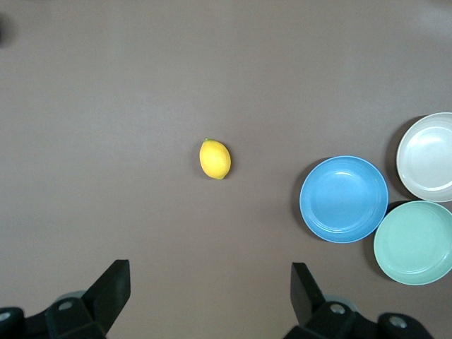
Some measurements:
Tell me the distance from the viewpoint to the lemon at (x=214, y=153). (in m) 0.573 metres
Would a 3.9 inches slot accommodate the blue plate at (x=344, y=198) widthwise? Nope
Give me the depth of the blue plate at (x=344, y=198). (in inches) 24.6 inches
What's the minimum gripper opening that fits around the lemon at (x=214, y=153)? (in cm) 7.1 centimetres
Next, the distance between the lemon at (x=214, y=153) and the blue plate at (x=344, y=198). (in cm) 31.5 centimetres
